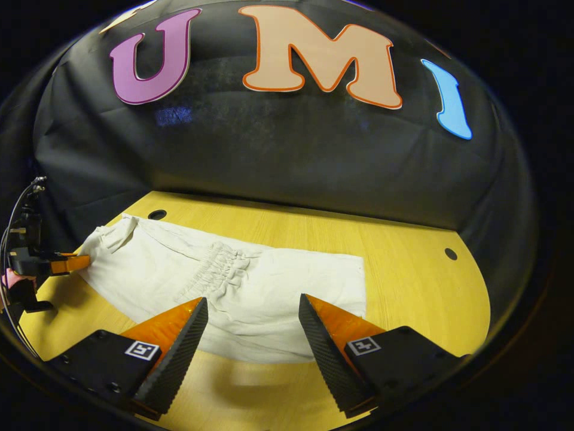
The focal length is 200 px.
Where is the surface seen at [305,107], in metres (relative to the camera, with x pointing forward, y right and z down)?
(0.360, 0.053, -0.267)

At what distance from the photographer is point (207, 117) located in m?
0.369

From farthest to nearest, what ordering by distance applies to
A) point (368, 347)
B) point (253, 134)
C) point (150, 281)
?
point (253, 134) > point (150, 281) > point (368, 347)

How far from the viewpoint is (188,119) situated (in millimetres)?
367

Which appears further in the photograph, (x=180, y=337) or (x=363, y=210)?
(x=363, y=210)

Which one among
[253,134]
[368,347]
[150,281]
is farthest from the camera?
[253,134]

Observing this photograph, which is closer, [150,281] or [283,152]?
[150,281]

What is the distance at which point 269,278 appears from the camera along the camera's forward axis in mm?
301

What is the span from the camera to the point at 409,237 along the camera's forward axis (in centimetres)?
48.8

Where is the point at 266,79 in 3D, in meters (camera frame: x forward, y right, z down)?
(0.311, -0.024, -0.330)

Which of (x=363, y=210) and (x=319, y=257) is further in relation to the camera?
(x=363, y=210)

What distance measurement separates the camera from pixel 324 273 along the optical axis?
0.313 m

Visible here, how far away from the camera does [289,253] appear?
0.350 m

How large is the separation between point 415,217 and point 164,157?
0.788m

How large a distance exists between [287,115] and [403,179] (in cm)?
34.9

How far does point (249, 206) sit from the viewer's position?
21.87 inches

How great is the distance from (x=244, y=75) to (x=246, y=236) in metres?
0.429

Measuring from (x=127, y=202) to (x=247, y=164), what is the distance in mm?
519

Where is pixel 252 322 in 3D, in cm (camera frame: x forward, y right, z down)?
(22.8, -4.2, 17.1)

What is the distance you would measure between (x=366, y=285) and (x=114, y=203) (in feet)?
2.745

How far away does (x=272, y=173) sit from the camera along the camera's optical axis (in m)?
0.479

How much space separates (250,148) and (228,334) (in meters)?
0.436

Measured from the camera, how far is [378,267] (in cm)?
38.7
